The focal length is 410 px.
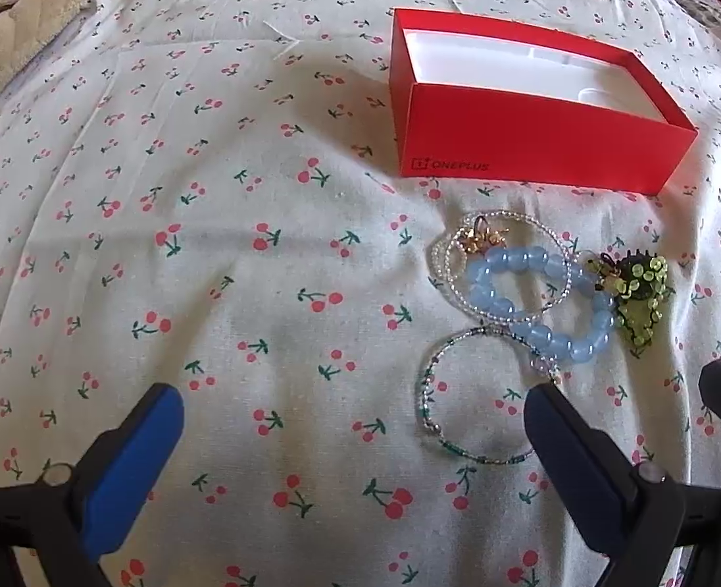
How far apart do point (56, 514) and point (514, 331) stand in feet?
0.57

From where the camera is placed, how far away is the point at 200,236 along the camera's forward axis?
0.18 m

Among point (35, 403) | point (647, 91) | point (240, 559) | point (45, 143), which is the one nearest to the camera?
point (240, 559)

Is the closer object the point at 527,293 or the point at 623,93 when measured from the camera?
the point at 527,293

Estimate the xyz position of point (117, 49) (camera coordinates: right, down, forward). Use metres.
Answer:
(-0.221, -0.219, 0.269)

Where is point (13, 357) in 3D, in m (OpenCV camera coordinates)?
(-0.186, 0.038, 0.157)

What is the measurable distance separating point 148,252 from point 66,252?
64 millimetres

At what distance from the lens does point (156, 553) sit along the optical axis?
12.1 centimetres

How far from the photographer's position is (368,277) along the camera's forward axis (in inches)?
7.04

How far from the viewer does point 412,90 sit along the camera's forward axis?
16.0 centimetres

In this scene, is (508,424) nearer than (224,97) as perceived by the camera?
Yes

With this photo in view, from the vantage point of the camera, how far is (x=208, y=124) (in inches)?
8.58

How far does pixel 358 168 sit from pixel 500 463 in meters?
0.15

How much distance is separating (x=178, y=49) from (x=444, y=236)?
0.26 metres

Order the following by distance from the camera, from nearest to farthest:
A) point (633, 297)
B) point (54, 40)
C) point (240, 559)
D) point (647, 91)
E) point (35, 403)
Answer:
point (240, 559), point (35, 403), point (633, 297), point (647, 91), point (54, 40)

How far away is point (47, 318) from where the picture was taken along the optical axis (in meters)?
0.17

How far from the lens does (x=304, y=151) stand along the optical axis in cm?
19.5

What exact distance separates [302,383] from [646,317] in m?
0.17

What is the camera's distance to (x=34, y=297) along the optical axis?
17.3 cm

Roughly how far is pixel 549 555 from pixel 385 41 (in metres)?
0.33

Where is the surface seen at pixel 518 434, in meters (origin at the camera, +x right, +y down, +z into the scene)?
(0.064, 0.057, 0.148)

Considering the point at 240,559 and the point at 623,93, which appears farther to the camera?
the point at 623,93

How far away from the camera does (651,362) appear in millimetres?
162
